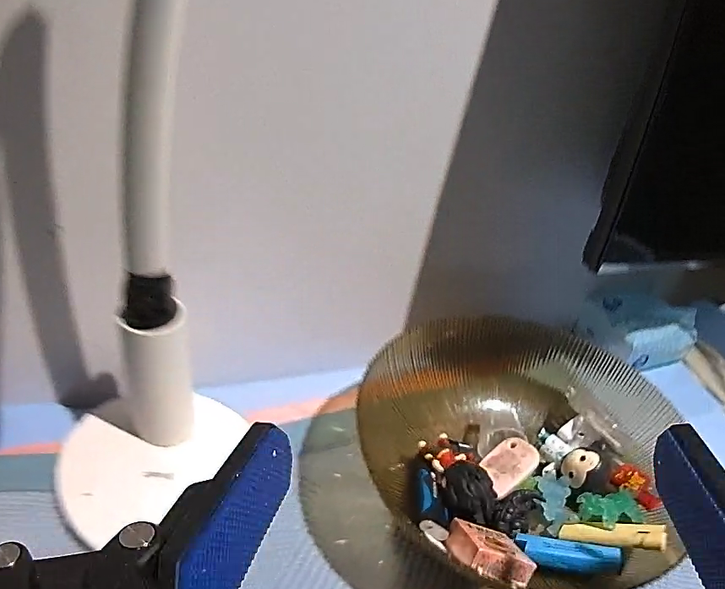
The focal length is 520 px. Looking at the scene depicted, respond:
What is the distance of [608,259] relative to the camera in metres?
0.379

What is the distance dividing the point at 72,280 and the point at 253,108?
0.179 meters

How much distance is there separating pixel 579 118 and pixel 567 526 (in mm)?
351

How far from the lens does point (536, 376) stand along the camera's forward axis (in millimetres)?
469

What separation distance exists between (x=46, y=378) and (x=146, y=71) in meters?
0.272

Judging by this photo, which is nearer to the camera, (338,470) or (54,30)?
(54,30)

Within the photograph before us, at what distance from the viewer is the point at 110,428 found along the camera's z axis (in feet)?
1.141

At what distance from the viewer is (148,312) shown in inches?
11.82

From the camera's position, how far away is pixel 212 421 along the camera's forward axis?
0.376 meters

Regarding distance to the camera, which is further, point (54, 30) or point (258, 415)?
point (258, 415)

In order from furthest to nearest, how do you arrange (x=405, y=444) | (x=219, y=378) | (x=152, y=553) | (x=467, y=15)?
1. (x=219, y=378)
2. (x=405, y=444)
3. (x=467, y=15)
4. (x=152, y=553)

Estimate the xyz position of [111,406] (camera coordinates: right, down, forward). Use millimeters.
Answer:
(-200, 85, 366)

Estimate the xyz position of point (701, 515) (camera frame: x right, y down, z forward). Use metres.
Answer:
(0.064, 0.044, 0.078)

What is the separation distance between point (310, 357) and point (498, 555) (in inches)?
9.87

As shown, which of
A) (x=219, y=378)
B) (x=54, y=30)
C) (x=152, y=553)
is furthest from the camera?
(x=219, y=378)

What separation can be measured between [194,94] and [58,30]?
10.5cm

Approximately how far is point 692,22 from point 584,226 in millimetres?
261

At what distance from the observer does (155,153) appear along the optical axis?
25.5 cm

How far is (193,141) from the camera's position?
12.73 inches

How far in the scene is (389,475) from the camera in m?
0.339

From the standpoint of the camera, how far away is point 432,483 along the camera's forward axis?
339 mm

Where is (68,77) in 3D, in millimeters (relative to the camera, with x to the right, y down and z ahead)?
(-191, -130, 266)

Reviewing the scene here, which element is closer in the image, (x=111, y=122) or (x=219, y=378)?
(x=111, y=122)
